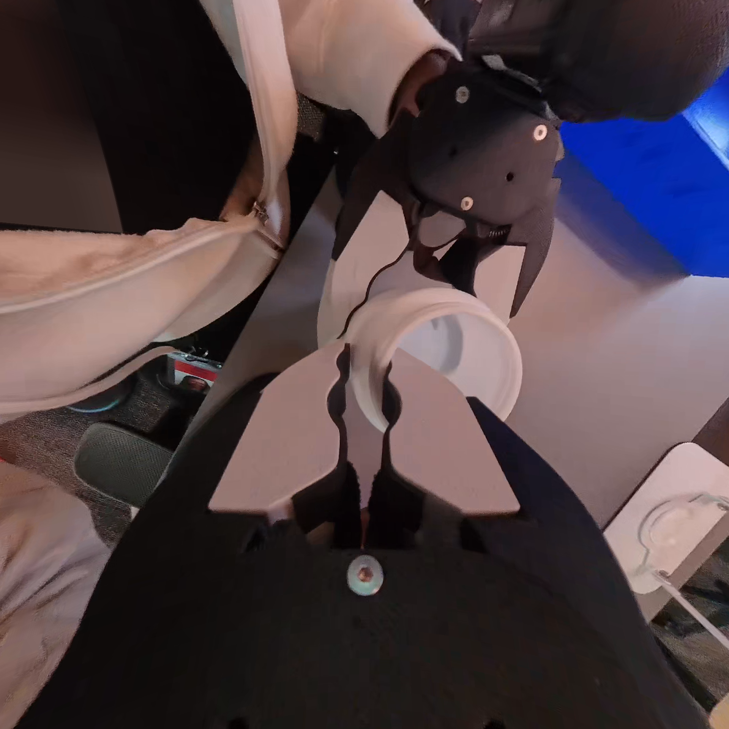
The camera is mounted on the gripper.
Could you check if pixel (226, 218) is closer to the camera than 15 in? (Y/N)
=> Y.
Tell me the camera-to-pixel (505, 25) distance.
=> 3.9 in.
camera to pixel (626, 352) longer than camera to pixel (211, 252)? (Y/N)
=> Y.
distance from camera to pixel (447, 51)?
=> 6.6 in.
